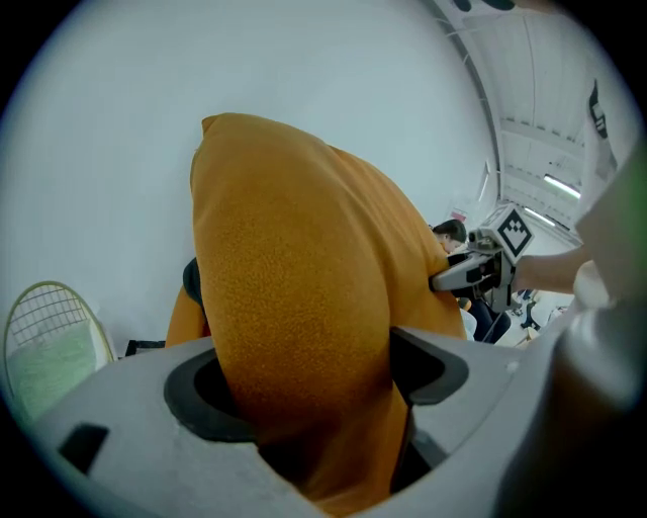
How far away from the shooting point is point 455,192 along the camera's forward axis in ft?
4.425

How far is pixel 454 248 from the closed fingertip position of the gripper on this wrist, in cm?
113.9

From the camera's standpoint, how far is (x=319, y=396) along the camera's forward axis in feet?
0.165

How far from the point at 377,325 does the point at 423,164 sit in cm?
129.3

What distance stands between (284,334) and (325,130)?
72.9cm

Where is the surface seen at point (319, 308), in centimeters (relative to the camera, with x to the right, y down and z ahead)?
(-0.2, 1.9, 5.5)

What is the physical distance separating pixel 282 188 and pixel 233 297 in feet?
0.157

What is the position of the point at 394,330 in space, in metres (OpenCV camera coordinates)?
(0.037, 0.039, 0.071)

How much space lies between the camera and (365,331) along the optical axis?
60mm

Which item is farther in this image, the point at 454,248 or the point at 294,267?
the point at 454,248

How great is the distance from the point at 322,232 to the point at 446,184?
1763 mm

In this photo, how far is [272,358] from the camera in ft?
0.154

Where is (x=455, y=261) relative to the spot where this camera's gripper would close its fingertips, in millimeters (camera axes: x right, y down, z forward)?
(237, -43, 123)

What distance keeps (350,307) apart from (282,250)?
3.5 cm

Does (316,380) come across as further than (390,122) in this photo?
No

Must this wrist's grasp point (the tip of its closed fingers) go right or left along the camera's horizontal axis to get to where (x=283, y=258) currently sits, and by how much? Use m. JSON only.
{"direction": "left", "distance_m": 0.023}

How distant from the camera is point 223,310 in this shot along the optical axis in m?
0.046

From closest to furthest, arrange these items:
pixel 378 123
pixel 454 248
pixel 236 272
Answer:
pixel 236 272, pixel 378 123, pixel 454 248

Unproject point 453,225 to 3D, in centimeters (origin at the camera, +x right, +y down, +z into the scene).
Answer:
(85.3, -20.5, 82.2)

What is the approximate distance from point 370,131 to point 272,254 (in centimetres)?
87.4

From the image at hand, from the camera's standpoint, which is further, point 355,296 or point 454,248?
point 454,248

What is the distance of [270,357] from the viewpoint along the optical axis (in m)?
0.047

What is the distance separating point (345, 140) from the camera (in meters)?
0.589

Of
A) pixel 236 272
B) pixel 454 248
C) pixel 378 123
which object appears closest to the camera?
pixel 236 272

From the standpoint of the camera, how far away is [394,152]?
2.436 ft

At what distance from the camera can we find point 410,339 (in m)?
0.060

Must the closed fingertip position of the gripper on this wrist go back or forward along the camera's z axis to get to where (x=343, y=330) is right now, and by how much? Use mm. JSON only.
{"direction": "back", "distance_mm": 54}
